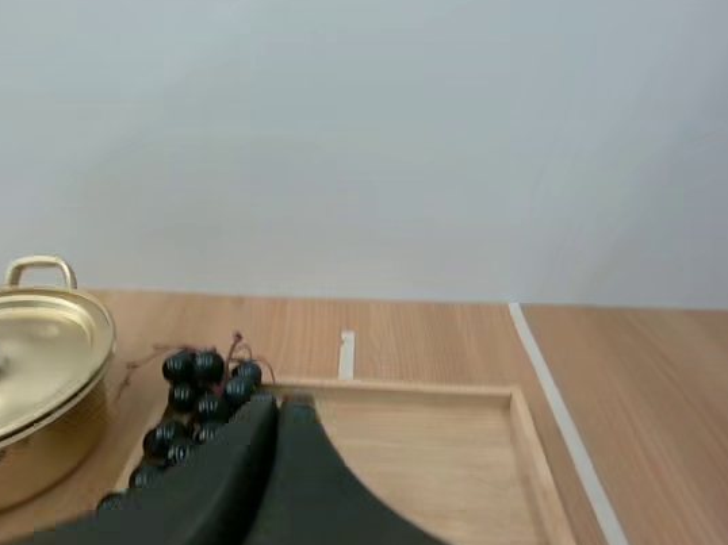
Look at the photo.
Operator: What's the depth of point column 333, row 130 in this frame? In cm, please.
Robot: 44.0 cm.
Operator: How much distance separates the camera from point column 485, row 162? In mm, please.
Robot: 454 mm.
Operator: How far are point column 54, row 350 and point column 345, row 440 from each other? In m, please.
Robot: 0.200 m.
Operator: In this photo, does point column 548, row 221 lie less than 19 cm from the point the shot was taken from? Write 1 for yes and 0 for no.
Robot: 0
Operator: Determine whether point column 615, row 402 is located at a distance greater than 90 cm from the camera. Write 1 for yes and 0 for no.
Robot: 0
